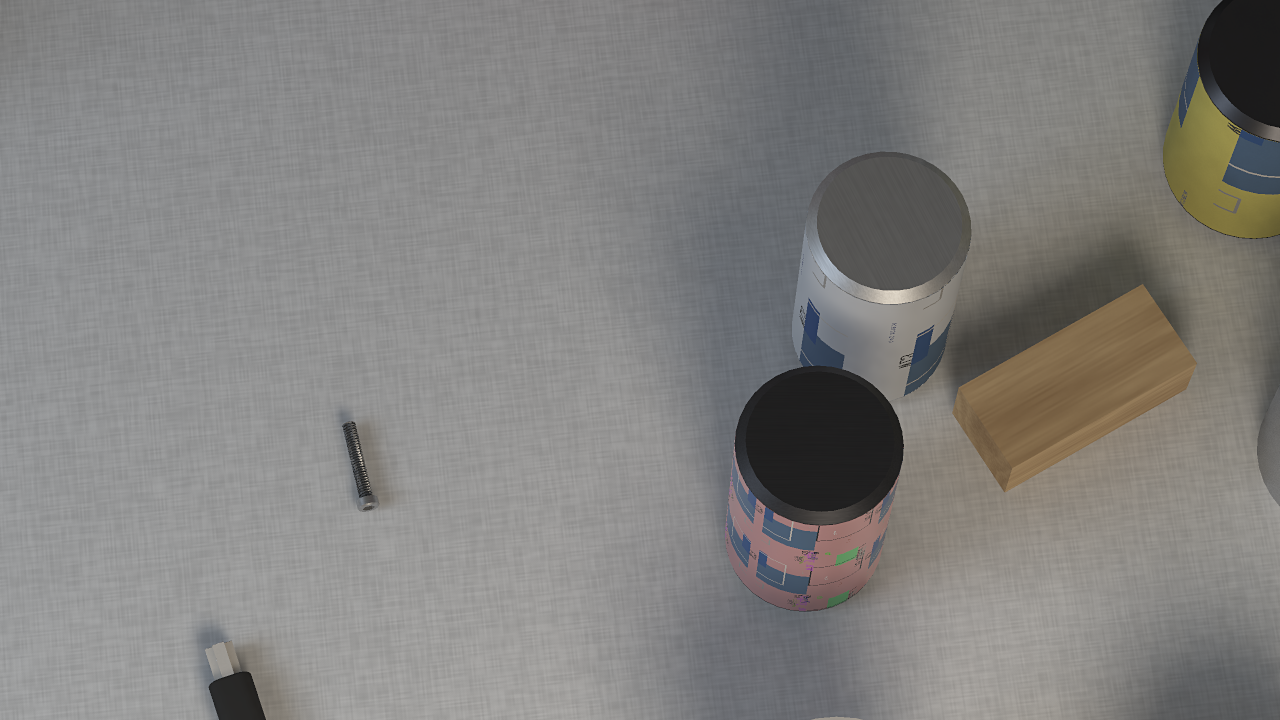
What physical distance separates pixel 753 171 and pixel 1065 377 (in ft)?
0.56

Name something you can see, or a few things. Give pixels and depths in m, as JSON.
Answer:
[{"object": "can", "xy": [881, 270], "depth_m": 1.534}]

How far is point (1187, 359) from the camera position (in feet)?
5.31

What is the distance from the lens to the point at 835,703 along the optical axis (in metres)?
1.60

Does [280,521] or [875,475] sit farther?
[280,521]

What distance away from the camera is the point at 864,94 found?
1.70 m

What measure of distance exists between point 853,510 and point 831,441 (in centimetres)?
2.9

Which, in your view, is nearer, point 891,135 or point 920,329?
point 920,329

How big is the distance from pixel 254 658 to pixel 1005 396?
330 millimetres

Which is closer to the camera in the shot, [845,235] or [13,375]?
[845,235]

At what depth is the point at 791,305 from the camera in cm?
165.9

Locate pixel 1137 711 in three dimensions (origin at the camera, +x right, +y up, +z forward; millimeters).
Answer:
(205, -145, 1597)

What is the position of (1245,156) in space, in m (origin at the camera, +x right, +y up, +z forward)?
(0.249, 0.084, 1.595)

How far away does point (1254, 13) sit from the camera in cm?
158.9

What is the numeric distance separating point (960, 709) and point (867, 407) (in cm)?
15.7

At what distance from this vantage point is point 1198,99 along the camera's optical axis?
159.5 centimetres

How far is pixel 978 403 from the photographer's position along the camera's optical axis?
1.61 metres

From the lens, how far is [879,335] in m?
1.56
